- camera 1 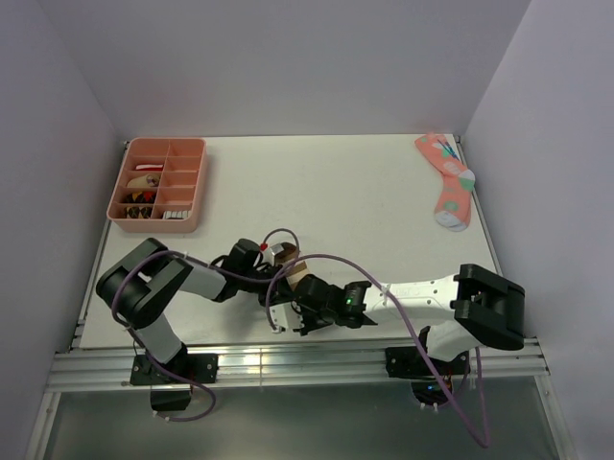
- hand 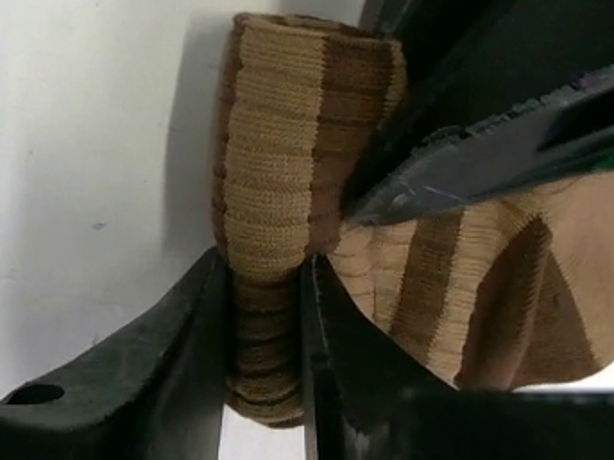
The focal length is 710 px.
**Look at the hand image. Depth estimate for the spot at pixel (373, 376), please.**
0.084 metres

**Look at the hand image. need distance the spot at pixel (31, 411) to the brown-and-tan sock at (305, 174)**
0.067 metres

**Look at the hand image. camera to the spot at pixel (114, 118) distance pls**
0.140 metres

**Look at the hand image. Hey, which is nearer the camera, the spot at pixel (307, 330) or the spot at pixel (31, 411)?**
The spot at pixel (31, 411)

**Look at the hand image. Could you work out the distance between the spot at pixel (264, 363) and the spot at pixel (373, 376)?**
0.056 metres

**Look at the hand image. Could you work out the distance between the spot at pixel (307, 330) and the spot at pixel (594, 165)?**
0.061 metres

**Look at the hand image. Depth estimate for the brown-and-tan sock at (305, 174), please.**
0.125 metres

